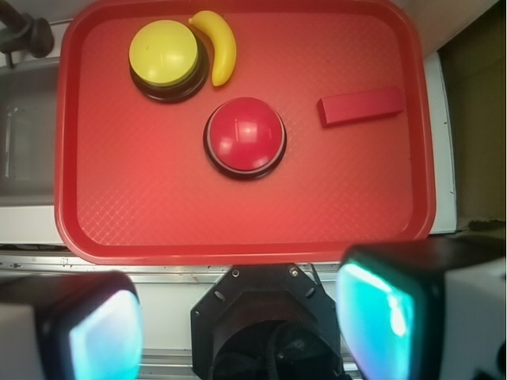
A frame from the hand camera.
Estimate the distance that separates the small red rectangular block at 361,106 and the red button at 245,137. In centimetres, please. It's about 14.1 cm.
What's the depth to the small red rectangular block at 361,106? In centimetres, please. About 29.1 cm from the camera.
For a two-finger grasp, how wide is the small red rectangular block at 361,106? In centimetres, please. My estimate is 3.2 cm.
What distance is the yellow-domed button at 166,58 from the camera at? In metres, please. Maybe 0.267 m.
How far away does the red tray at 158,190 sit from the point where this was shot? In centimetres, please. That's 29.6 cm.
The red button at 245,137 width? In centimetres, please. Best guess: 8.5 cm.
